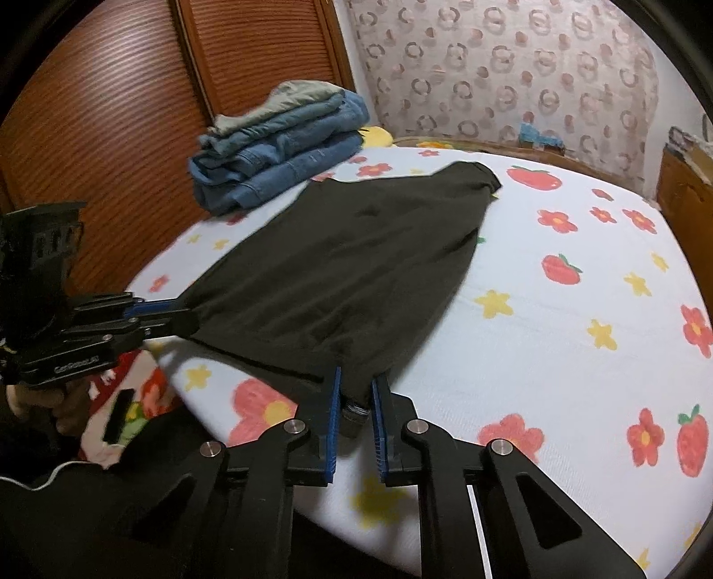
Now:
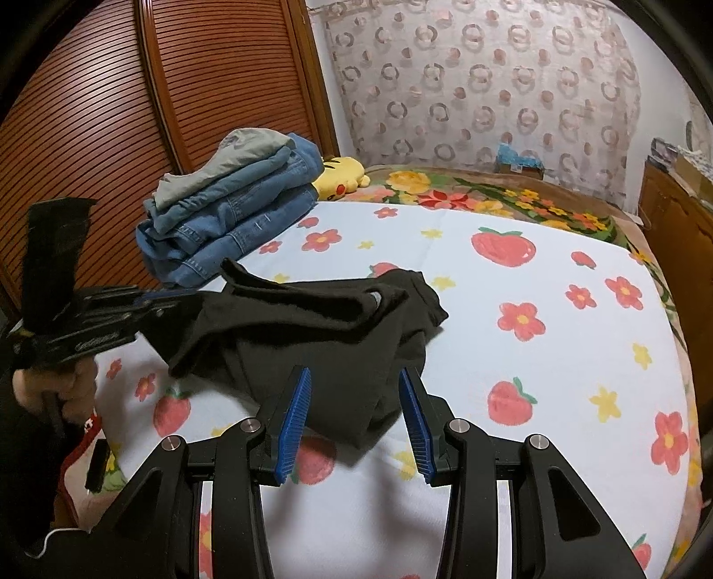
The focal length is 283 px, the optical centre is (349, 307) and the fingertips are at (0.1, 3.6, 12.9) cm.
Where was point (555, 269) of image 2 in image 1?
[579, 196]
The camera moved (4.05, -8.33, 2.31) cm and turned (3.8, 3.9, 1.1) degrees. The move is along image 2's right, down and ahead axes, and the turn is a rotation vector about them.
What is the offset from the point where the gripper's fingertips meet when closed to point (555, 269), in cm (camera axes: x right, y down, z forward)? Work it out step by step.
In image 1: (579, 196)
Lens distortion: too large to triangulate
Depth by eye ~ 24.2 cm
Right of the camera ~ 22.0 cm
Down from the camera ~ -4.1 cm
Offset = (right, down, depth) - fingertips = (22.0, -4.1, 24.2) - (0.1, 3.6, 12.9) = (21.9, -7.7, 11.3) cm
Between the fingers? no
